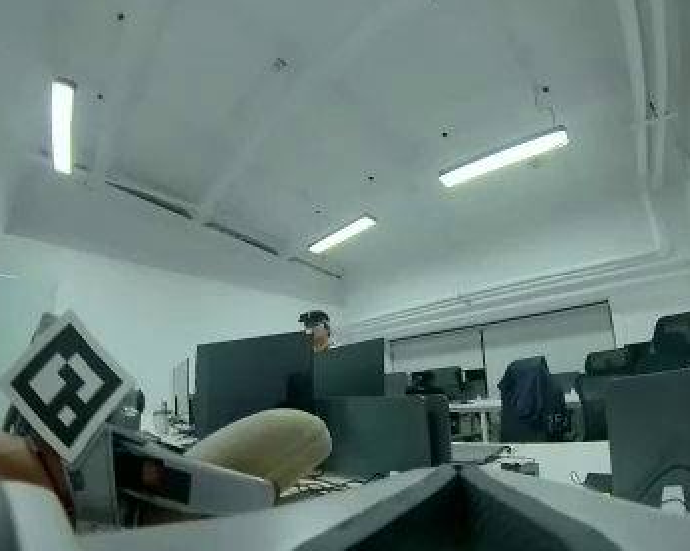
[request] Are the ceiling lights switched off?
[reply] No, the ceiling lights are on.
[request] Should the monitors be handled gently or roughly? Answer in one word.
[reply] Gently
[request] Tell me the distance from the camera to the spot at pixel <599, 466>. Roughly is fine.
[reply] Seen from the camera, the spot at pixel <599, 466> lies at a depth of 0.5 m.
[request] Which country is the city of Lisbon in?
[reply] Lisbon is in Portugal.
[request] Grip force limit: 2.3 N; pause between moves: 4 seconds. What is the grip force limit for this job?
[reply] 2.3 N
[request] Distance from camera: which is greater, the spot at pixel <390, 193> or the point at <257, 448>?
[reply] As for the spot at pixel <390, 193> and the point at <257, 448>, the farther away is the spot at pixel <390, 193>.
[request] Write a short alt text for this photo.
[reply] A low, tilted view of an office with dark monitors, desks, chairs and a black-and-white square marker in the foreground.
